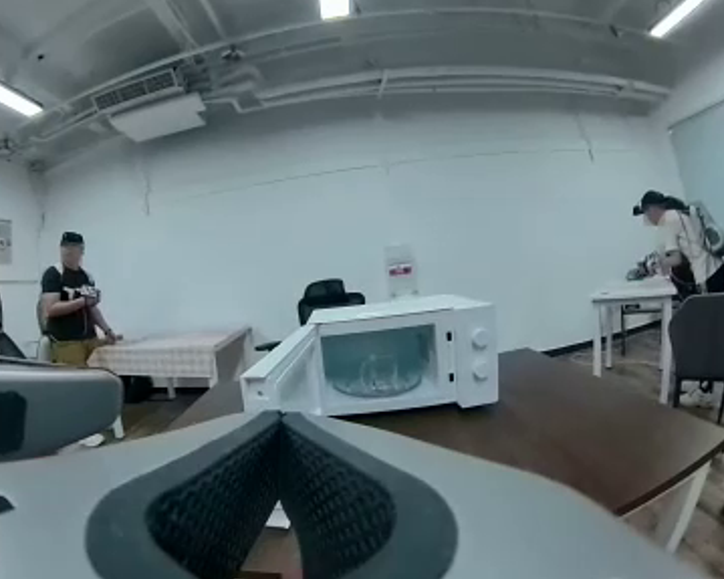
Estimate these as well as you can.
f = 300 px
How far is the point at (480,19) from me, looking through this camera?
230 centimetres.
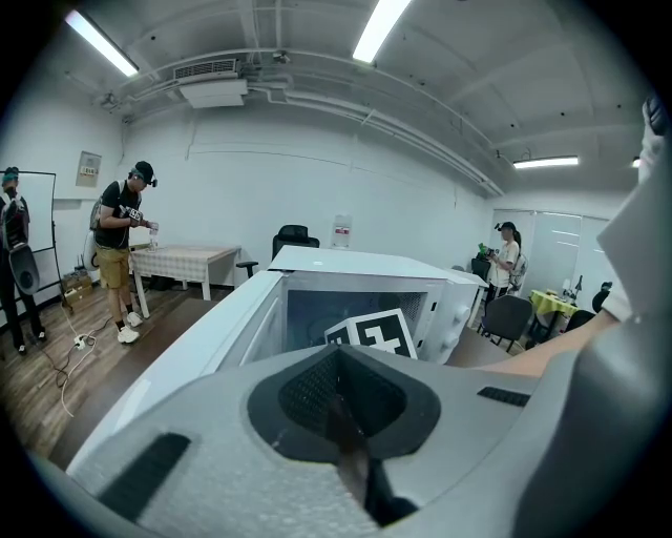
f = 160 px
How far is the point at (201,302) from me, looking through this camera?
53 centimetres.
